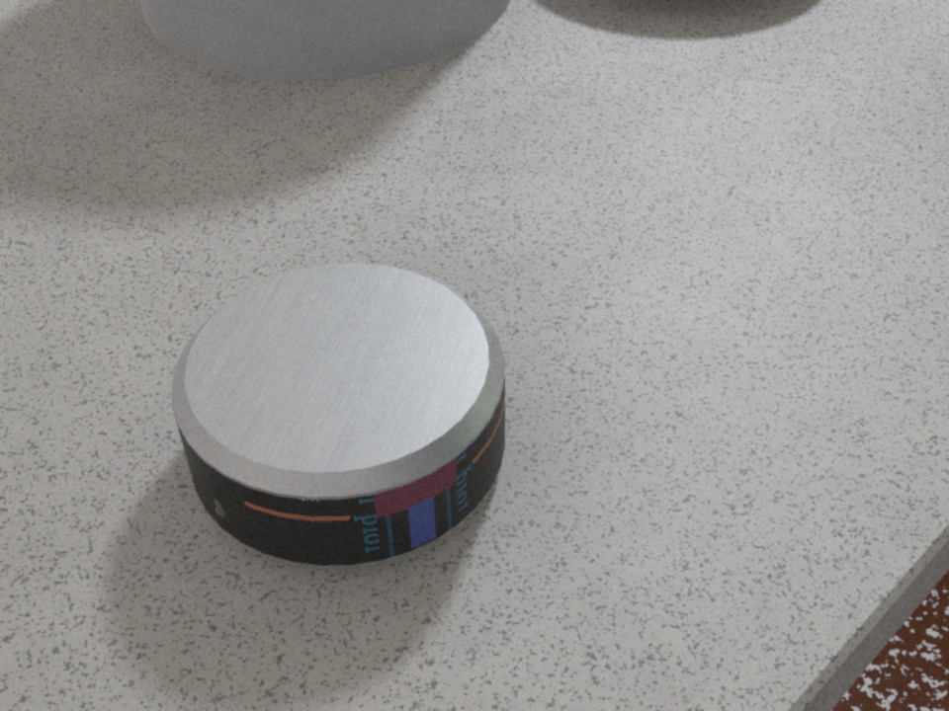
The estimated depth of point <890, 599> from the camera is 28.8 cm.
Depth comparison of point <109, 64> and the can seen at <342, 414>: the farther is point <109, 64>.
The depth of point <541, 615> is 28.6 cm.
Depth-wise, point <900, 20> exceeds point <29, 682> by 22.2 cm.
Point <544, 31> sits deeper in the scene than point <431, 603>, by 20.7 cm.
